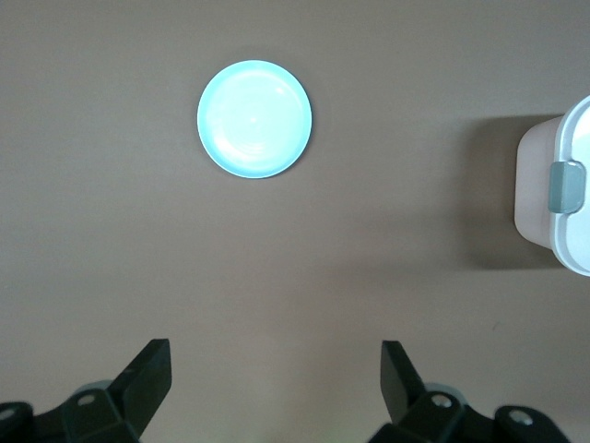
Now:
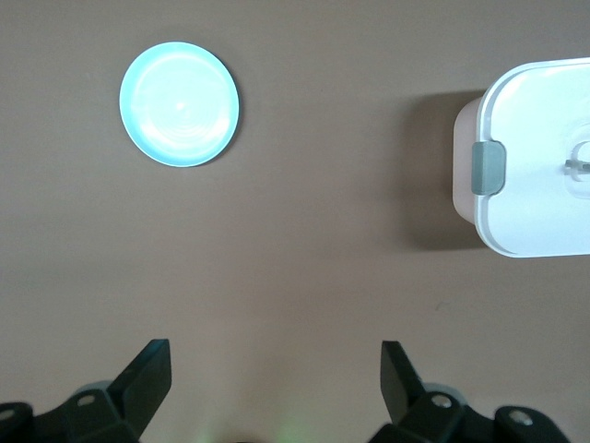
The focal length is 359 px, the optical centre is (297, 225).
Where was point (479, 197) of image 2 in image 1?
[557, 216]
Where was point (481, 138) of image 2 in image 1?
[560, 158]
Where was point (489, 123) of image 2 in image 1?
[569, 144]
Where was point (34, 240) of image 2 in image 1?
[101, 244]
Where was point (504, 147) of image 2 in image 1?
[584, 167]
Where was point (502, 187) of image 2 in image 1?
[581, 206]
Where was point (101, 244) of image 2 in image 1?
[165, 250]
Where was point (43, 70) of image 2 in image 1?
[127, 83]
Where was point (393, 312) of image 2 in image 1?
[450, 330]
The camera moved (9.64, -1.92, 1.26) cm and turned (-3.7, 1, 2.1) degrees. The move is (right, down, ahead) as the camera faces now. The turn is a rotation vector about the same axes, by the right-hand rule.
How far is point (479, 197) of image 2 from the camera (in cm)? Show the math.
Same point in image 1: (557, 216)
Lens distortion: small
Corrected for the turn = (557, 216) rotated by (3.7, -1, -2.1) degrees = (548, 184)
Parallax in x = 548 - 479 = 69 px
Pixels from centre = 548 - 297 = 251 px
Depth = (focal length × move right - pixels from centre × move ahead) / parallax = (359 × 9.64 - 251 × 1.26) / 69 = (3460.76 - 316.26) / 69 = 3144.5 / 69 = 45.6 cm
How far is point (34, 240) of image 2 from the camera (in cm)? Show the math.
Same point in image 1: (101, 244)
Lens distortion: small
Corrected for the turn = (101, 244) rotated by (3.7, -1, -2.1) degrees = (94, 228)
Parallax in x = 94 - 34 = 60 px
Pixels from centre = 94 - 297 = -203 px
Depth = (focal length × move right - pixels from centre × move ahead) / parallax = (359 × 9.64 - (-203) × 1.26) / 60 = (3460.76 - (-255.78)) / 60 = 3716.54 / 60 = 61.9 cm
